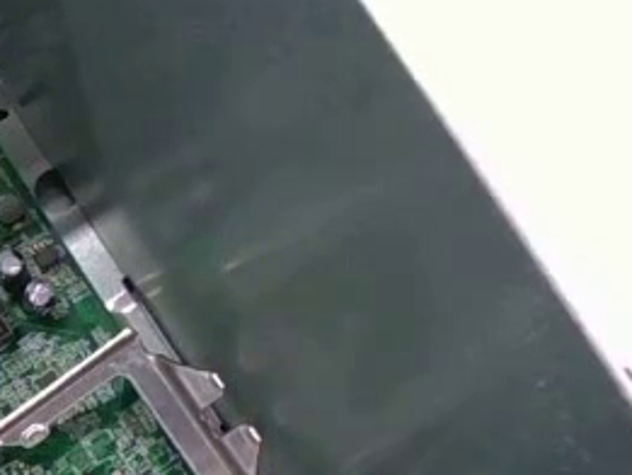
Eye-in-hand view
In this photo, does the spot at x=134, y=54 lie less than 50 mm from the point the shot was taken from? No.
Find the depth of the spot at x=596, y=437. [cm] I'd estimate 8.0 cm.
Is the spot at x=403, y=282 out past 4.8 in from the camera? No.
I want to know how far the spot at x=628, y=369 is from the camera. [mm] Approximately 74 mm.
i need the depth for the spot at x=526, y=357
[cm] Roughly 8.2 cm.
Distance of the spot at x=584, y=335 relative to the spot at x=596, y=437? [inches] 0.4 in or so.
